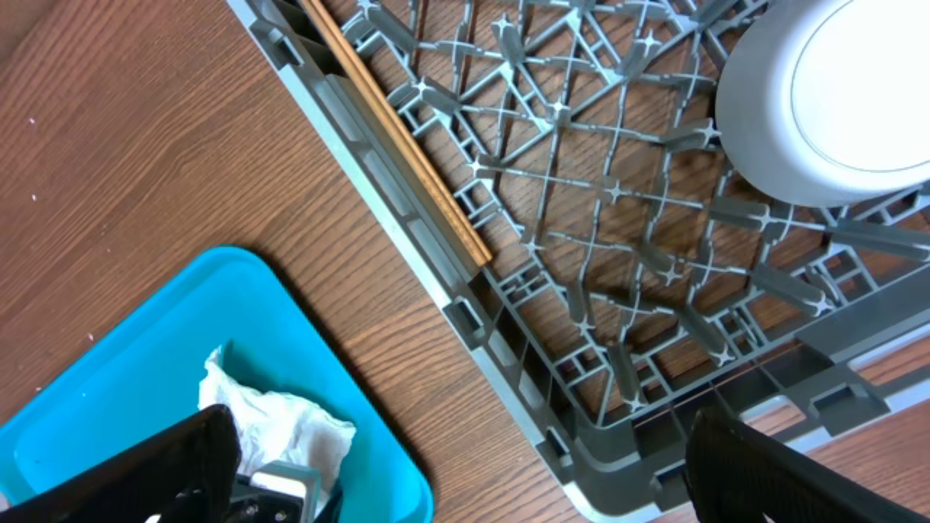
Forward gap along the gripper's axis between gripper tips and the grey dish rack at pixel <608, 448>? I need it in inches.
6.5
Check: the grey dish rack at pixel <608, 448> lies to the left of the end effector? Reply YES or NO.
NO
